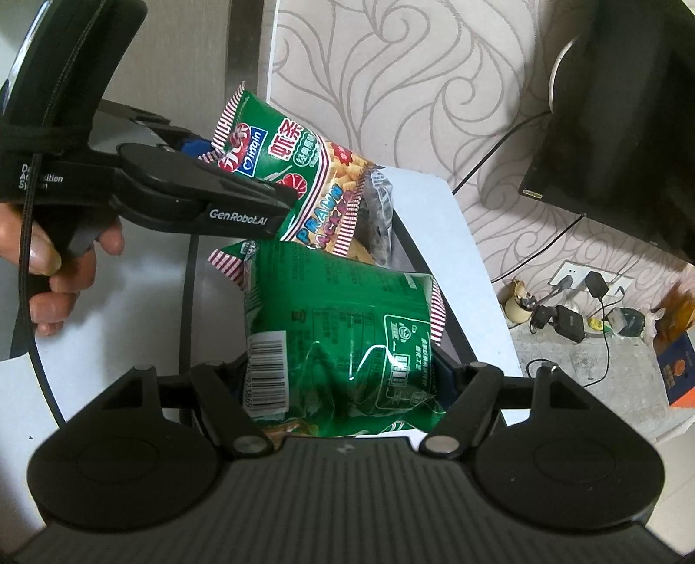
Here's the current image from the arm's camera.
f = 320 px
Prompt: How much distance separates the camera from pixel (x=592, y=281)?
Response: 27.4in

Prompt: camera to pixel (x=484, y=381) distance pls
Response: 3.3in

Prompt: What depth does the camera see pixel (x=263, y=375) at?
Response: 3.9in

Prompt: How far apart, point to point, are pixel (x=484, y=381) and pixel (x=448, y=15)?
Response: 21.3in

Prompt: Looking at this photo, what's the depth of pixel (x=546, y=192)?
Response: 19.8in

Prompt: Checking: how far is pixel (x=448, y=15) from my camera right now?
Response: 14.9in

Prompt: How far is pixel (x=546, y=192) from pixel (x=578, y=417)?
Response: 22.6in

